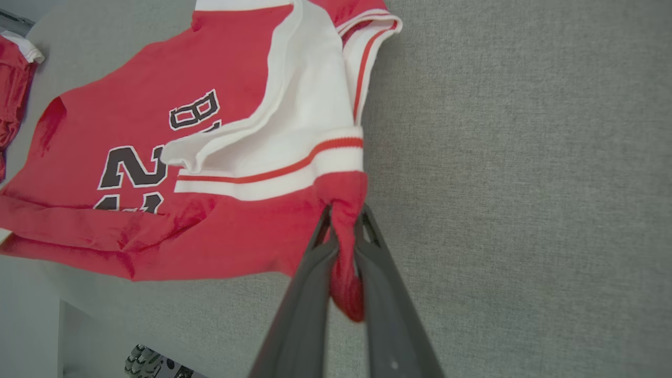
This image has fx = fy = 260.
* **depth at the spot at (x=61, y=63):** 355 millimetres
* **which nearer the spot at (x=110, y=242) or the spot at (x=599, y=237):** the spot at (x=599, y=237)
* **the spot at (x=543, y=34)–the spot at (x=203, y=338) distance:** 351 millimetres
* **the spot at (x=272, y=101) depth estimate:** 141 millimetres
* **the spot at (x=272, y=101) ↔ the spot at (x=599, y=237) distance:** 197 millimetres
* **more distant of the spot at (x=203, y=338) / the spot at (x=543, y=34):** the spot at (x=203, y=338)
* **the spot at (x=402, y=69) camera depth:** 179 millimetres
